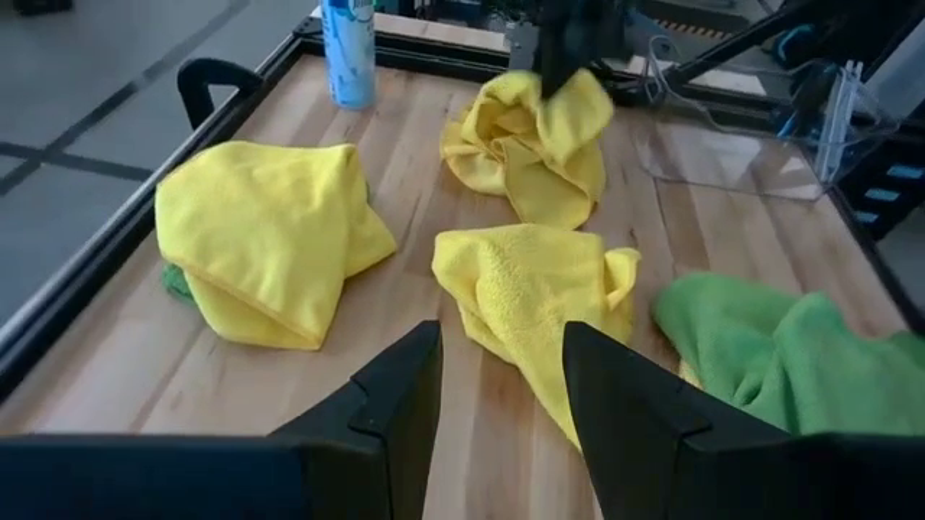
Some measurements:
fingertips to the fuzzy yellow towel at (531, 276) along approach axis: 24.2 cm
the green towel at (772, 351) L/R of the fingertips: Right
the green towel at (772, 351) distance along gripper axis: 20.7 cm
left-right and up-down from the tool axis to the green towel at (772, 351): 21.8 cm to the right and 12.4 cm down
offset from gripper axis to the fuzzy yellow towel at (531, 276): 4.0 cm to the right and 7.8 cm down
